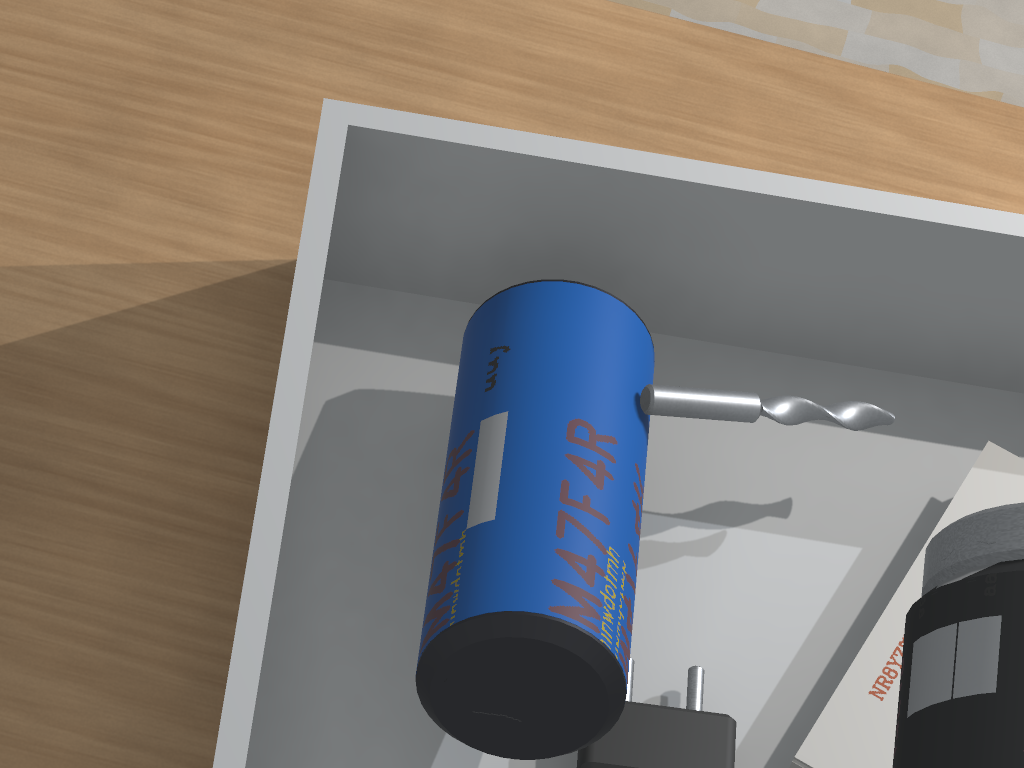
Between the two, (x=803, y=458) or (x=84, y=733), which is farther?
(x=803, y=458)

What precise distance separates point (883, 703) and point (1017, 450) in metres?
0.11

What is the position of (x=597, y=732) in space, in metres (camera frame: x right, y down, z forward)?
(0.021, 0.088, 0.943)

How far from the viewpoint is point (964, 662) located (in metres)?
0.88

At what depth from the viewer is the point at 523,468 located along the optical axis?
960mm

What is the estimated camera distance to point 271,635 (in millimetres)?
1000

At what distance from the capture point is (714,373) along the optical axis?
106.7 cm

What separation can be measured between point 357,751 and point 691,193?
17.6 centimetres

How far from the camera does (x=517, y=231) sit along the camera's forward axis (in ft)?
3.41

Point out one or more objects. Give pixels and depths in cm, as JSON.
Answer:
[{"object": "can", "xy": [539, 523], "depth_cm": 94.5}]

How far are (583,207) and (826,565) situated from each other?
0.12 meters

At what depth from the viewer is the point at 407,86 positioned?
3.653 ft

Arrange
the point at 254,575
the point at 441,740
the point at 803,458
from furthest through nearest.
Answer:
the point at 803,458
the point at 441,740
the point at 254,575

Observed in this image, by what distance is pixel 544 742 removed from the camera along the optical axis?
0.95m

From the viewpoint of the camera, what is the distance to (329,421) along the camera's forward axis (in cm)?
104.0

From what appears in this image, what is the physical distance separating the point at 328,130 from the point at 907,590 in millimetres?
199

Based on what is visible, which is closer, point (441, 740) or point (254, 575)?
point (254, 575)

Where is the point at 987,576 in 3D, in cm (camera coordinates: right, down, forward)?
(11.2, 4.5, 88.3)
